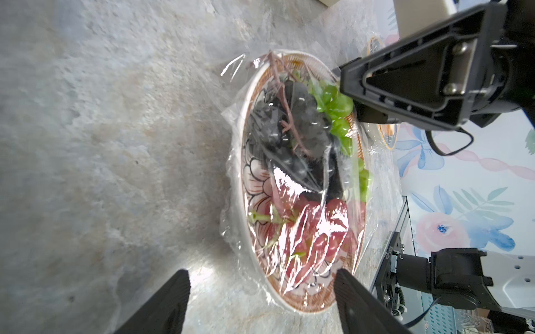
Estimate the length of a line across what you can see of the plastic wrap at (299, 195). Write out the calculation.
Actual size ≈ 16.9 cm
Edges: (298, 51), (300, 311)
Apparent size = sqrt((300 - 298)^2 + (311 - 51)^2) = 260 px
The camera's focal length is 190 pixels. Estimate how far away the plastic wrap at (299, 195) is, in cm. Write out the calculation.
Depth = focal length * actual size / apparent size = 190 * 16.9 / 260 = 12.3 cm
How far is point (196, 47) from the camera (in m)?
0.128
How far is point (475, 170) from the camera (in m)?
0.513
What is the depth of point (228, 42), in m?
0.147
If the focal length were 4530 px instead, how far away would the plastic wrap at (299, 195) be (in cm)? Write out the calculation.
Depth = focal length * actual size / apparent size = 4530 * 16.9 / 260 = 294.4 cm
